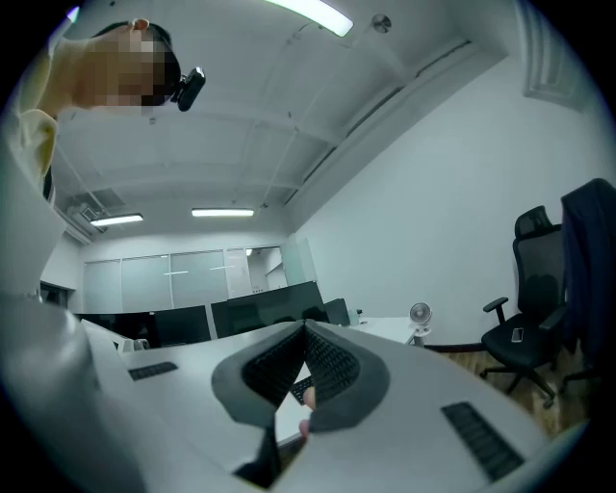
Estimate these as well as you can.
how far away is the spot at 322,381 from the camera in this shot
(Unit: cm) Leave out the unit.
7.6
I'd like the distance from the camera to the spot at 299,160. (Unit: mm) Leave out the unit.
2848
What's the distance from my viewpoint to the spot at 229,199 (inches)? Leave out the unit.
131.9
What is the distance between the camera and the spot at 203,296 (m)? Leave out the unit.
2.569
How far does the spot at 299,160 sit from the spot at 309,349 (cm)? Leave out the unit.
340.5
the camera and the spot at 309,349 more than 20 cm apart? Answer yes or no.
No.
